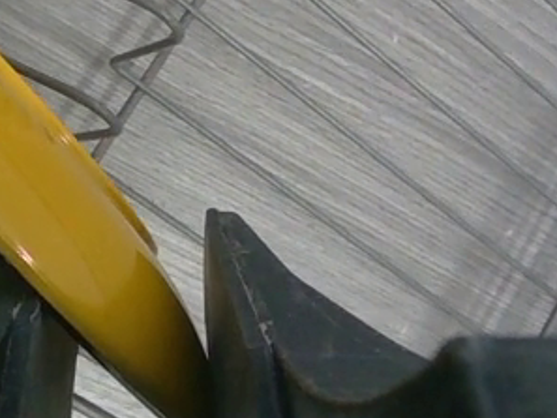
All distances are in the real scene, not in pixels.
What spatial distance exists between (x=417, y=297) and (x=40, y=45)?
178 mm

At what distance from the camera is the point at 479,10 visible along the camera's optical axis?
33.6 centimetres

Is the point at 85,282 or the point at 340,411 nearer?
the point at 340,411

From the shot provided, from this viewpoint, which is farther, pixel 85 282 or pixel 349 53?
pixel 349 53

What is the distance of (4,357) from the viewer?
0.263 feet

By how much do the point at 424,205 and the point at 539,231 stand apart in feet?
0.194

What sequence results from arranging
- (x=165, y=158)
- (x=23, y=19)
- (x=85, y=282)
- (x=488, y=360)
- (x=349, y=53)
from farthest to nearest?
1. (x=349, y=53)
2. (x=165, y=158)
3. (x=23, y=19)
4. (x=85, y=282)
5. (x=488, y=360)

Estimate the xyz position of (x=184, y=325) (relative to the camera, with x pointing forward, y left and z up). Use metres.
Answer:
(0.115, 0.014, -0.016)

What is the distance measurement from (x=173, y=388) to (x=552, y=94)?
28.8 cm

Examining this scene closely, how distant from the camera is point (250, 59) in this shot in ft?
0.958

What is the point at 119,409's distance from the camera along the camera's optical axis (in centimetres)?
28.6

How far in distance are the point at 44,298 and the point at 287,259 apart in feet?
0.702

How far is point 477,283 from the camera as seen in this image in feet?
1.152

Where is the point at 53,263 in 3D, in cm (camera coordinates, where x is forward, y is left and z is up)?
(9.8, 2.8, -0.7)

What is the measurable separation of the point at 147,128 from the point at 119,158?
0.015m

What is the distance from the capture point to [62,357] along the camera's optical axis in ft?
0.365

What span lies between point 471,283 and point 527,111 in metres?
0.075

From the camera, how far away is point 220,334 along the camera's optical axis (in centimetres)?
10.8

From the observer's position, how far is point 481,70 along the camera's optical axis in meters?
0.340

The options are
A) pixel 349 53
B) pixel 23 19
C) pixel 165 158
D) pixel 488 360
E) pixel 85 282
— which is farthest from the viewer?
pixel 349 53

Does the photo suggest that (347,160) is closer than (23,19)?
No

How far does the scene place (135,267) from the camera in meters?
0.107

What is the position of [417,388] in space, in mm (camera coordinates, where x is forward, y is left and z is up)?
(42, -6, -9)
